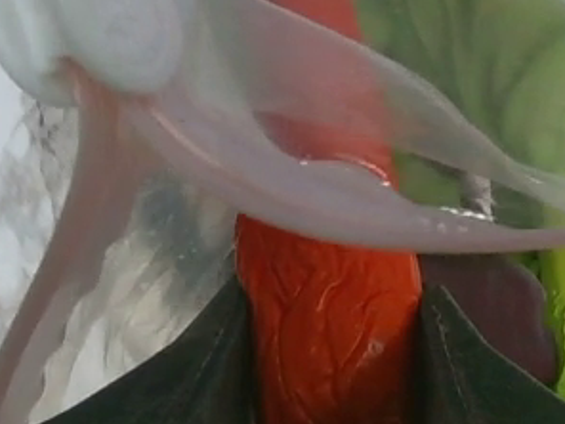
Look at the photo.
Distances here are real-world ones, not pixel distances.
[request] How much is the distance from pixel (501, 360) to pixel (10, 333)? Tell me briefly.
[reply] Straight-line distance, pixel (501, 360) to pixel (10, 333): 25.0 cm.
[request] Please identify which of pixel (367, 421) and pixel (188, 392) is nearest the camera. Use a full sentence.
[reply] For pixel (367, 421) versus pixel (188, 392), closer to the camera is pixel (188, 392).
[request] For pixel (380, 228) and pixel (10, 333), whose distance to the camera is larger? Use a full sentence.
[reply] As for pixel (380, 228) and pixel (10, 333), the farther away is pixel (10, 333).
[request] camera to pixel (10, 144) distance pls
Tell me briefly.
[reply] By my estimate, pixel (10, 144) is 30.8 cm from the camera.
